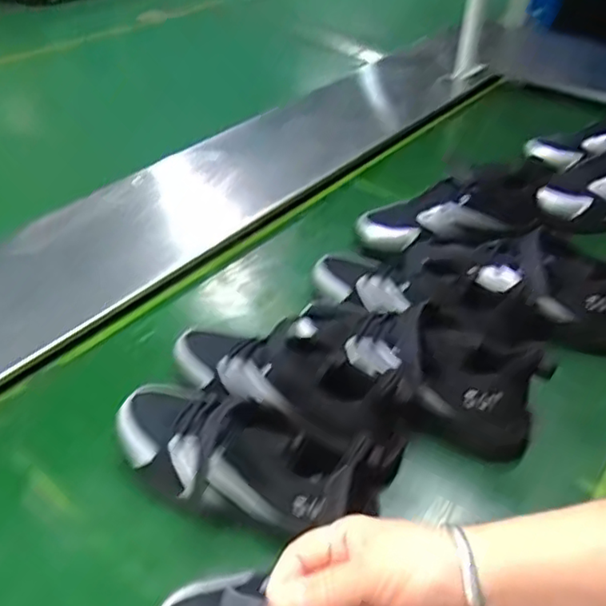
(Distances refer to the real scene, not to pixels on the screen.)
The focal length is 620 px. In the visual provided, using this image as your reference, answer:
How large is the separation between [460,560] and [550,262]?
0.471 meters

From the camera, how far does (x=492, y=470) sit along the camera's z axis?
1.964ft

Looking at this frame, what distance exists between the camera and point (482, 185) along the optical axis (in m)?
0.865

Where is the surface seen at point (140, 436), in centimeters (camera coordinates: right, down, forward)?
(-14.9, 12.2, 56.9)

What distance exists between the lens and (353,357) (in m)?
0.644

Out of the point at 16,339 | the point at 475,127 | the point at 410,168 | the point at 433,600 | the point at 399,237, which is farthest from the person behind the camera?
the point at 475,127

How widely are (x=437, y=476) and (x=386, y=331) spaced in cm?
14.6

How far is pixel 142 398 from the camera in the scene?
59.2 cm

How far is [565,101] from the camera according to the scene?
1230 mm

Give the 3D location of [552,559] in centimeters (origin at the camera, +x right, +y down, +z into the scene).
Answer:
(11.9, 12.3, 29.7)

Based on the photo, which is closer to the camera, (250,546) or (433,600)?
(433,600)

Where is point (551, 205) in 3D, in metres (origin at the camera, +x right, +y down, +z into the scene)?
(0.358, -0.140, 0.896)

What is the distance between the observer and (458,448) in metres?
0.609

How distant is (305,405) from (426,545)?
266 mm

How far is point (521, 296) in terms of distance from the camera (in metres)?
0.621

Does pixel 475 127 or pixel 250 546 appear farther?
pixel 475 127

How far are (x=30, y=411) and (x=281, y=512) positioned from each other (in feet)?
0.976

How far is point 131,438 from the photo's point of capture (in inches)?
22.49

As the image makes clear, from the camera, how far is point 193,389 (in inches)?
23.97

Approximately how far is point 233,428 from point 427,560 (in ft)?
0.813

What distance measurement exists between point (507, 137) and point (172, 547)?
3.449 feet

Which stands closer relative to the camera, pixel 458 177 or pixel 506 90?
pixel 458 177

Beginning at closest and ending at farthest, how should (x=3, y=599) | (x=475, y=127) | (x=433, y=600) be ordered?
1. (x=433, y=600)
2. (x=3, y=599)
3. (x=475, y=127)
